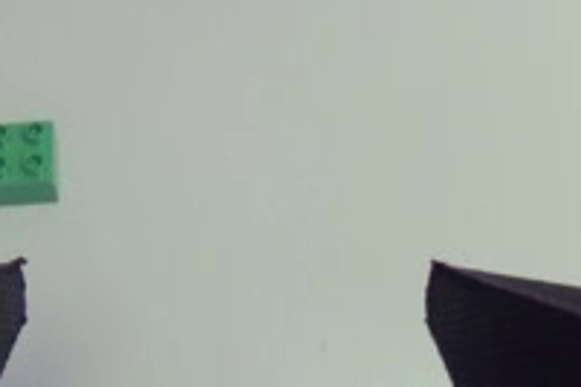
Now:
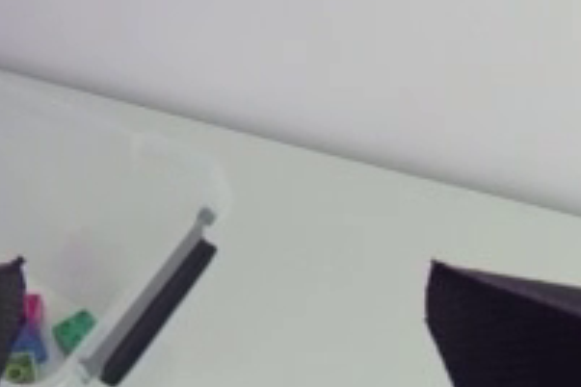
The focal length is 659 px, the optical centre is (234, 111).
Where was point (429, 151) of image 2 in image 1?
out of view
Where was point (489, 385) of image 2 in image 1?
on the gripper
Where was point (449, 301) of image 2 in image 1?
on the gripper
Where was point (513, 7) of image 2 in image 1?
out of view
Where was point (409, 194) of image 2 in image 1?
out of view
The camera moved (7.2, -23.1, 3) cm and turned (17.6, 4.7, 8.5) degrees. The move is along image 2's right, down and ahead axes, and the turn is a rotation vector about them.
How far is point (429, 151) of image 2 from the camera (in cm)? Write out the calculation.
Match in image 1: out of view, so can't triangulate
Depth ≈ 64.0 cm
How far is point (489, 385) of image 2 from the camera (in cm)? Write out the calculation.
Match in image 1: it moves with the camera, so can't triangulate
Depth ≈ 8.1 cm
